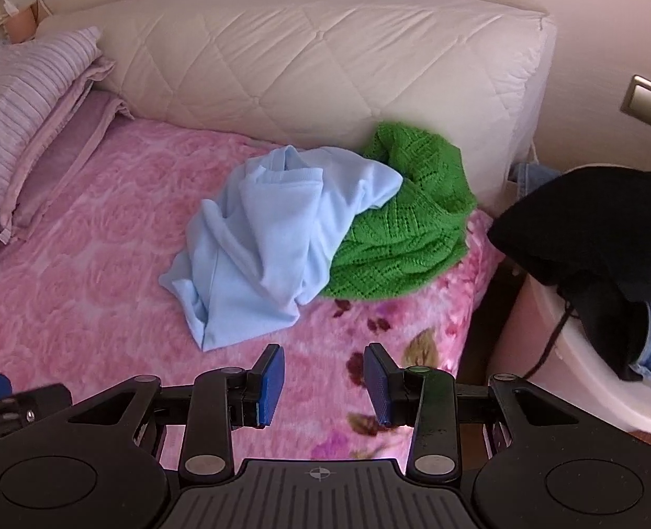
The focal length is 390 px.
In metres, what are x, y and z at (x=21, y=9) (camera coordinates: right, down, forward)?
(-1.258, -1.073, 1.001)

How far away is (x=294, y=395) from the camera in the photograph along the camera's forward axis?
0.474 metres

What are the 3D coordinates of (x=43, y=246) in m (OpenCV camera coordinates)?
(-0.620, -0.041, 0.705)

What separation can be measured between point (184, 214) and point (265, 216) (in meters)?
0.280

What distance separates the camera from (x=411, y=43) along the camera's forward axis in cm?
51.2

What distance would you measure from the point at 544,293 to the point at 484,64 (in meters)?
0.337

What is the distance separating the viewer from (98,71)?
75.1 cm

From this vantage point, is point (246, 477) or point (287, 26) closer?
point (246, 477)

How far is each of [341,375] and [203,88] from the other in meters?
0.610

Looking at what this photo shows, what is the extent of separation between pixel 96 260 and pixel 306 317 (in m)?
0.437

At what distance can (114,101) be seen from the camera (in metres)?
0.843

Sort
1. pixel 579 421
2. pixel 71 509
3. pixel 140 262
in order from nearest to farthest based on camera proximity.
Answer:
pixel 71 509, pixel 579 421, pixel 140 262

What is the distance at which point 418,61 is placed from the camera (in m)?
0.517

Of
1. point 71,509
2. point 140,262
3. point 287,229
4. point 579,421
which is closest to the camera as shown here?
point 71,509

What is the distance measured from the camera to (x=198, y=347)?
20.91 inches

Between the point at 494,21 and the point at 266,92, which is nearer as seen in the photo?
the point at 494,21

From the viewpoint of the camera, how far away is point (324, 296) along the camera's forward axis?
0.542 m

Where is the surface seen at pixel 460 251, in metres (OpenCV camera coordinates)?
(0.190, -0.018, 0.530)

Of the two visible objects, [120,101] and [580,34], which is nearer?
[580,34]

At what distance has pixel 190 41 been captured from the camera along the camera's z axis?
0.670 meters

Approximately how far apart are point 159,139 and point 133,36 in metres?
0.269

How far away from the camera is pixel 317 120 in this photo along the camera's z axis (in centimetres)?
63.2

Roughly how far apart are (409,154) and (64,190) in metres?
0.793
